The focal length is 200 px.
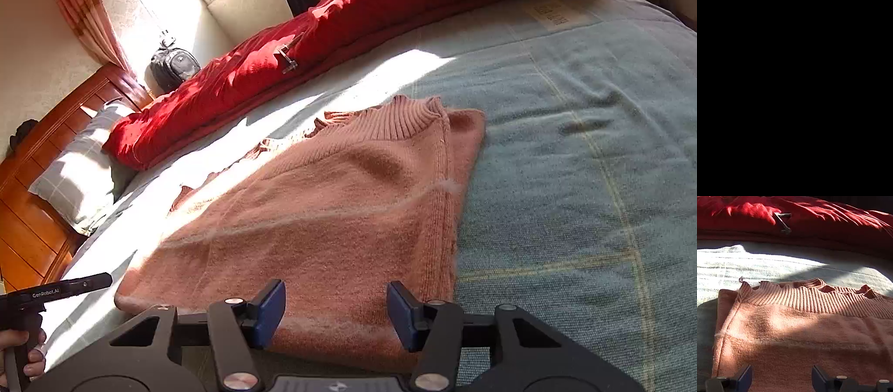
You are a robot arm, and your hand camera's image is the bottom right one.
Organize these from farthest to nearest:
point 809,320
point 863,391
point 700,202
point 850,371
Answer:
point 700,202 > point 809,320 > point 850,371 > point 863,391

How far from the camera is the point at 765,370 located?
217 mm

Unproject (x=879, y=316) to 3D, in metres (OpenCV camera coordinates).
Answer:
(0.160, 0.039, 0.342)

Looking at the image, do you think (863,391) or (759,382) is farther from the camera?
(759,382)

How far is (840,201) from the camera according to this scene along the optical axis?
1.303m

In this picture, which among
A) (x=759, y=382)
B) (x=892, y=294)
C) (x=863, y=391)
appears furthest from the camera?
(x=892, y=294)

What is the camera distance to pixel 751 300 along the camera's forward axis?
31.5cm

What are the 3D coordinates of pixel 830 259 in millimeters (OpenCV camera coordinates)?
(112, -111, 604)

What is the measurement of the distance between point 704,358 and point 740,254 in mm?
364

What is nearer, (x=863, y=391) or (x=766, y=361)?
(x=863, y=391)

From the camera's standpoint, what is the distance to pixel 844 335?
278mm

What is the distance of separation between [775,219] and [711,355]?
55.2 cm

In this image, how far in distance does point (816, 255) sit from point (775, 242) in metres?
0.144

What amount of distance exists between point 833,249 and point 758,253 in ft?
0.926

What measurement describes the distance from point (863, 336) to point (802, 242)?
0.457 metres

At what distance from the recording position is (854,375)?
22.6 cm

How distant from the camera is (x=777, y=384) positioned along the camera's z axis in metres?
0.208

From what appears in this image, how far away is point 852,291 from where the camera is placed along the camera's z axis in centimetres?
45.0

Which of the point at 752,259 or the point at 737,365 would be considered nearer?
the point at 737,365

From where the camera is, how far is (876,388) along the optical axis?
86 millimetres

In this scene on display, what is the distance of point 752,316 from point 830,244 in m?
0.501

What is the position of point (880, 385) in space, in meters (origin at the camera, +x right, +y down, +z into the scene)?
(0.045, 0.045, 0.085)

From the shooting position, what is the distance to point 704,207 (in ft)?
1.990
